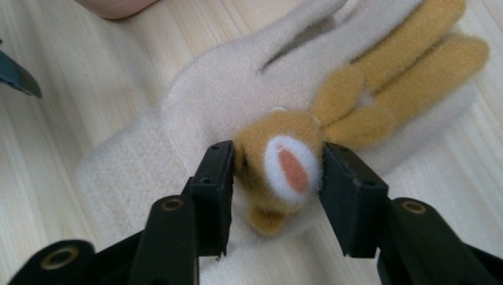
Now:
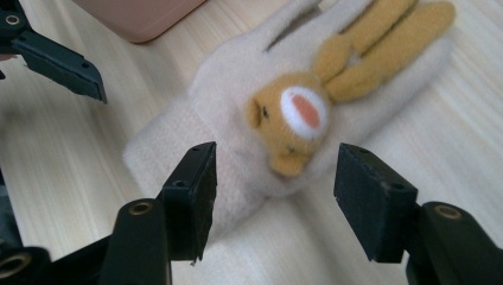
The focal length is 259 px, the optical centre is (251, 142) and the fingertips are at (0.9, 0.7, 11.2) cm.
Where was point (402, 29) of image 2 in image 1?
[426, 66]
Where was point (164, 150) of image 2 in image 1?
[125, 178]
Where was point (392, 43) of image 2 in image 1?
[411, 82]
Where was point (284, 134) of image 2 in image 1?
[264, 193]
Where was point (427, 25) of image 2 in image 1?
[455, 67]
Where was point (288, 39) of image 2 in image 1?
[290, 59]
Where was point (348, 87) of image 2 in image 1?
[352, 136]
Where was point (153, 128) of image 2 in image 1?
[114, 148]
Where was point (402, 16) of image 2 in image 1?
[429, 49]
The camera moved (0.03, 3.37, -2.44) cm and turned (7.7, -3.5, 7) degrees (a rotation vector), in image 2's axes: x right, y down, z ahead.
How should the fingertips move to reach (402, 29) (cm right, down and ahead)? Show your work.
Same point in image 1: (426, 66)
Lens distortion: small
With the camera's turn undone = (426, 66) rotated by (-7.7, 3.5, -7) degrees = (434, 79)
Shift in y = 79 - 29 = 50 px
Pixels from centre = 79 - 142 = -63 px
Depth = (focal length * move down - pixels from centre * move ahead) / shift = (259 * 3.37 - (-63) * (-2.44)) / 50 = (872.83 - 153.72) / 50 = 719.11 / 50 = 14.4 cm
Right of the camera ~ 8.5 cm
Down from the camera ~ -6.4 cm
Offset = (right, down, depth) - fingertips = (8.5, -6.4, 14.4) - (0.9, 0.7, 11.2) = (7.6, -7.1, 3.2) cm
Between the fingers? no
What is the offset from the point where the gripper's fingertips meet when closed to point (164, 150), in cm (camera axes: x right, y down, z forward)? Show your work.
Same point in image 1: (125, 178)
Lens distortion: small
With the camera's turn undone = (125, 178) rotated by (-7.7, 3.5, -7) degrees = (148, 227)
Shift in y = 227 - 150 = 77 px
Pixels from centre = 227 - 142 = 85 px
Depth = (focal length * move down - pixels from centre * move ahead) / shift = (259 * 3.37 - 85 * (-2.44)) / 77 = (872.83 - (-207.4)) / 77 = 1080.23 / 77 = 14.0 cm
Right of the camera = (x - centre x) * depth / focal length = (164 - 251) * 14.0 / 259 = -4.7 cm
Down from the camera = (y - centre y) * depth / focal length = (150 - 142) * 14.0 / 259 = 0.4 cm
Offset = (right, down, depth) - fingertips = (-4.7, 0.4, 14.0) - (0.9, 0.7, 11.2) = (-5.6, -0.3, 2.8) cm
Between the fingers? no
